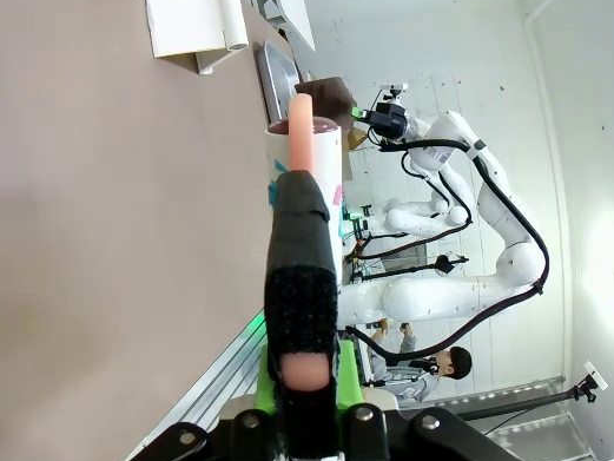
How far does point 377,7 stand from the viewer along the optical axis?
408.4 cm

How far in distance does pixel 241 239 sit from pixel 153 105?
9.90 inches

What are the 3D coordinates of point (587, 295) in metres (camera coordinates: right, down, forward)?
(2.670, 0.572, 3.415)

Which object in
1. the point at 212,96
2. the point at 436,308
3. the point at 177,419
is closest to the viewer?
the point at 177,419

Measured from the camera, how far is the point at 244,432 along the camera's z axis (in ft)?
0.32

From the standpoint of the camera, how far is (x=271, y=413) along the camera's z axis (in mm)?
108

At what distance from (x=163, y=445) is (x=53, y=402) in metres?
0.20

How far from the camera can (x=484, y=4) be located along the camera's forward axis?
12.674 ft

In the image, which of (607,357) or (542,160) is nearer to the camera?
(607,357)

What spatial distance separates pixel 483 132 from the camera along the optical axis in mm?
4090

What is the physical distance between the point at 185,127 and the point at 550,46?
13.623 ft

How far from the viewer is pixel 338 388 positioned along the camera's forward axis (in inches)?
4.72

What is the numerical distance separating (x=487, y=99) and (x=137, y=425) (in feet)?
14.75

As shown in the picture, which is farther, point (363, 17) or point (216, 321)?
point (363, 17)

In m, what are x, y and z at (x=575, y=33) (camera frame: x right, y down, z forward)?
(2.244, -1.704, 2.834)

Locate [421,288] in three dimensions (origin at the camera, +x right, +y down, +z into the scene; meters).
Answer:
(0.293, 0.146, 1.056)

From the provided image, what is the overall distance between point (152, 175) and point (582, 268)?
4198 mm

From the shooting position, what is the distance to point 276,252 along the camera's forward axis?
0.10 m

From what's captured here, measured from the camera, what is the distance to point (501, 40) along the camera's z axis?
3.88m

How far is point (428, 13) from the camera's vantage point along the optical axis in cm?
404.6

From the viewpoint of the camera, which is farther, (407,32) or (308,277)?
(407,32)

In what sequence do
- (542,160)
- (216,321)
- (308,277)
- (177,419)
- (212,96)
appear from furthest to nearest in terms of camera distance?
(542,160)
(212,96)
(216,321)
(177,419)
(308,277)

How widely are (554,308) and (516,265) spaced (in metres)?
3.83
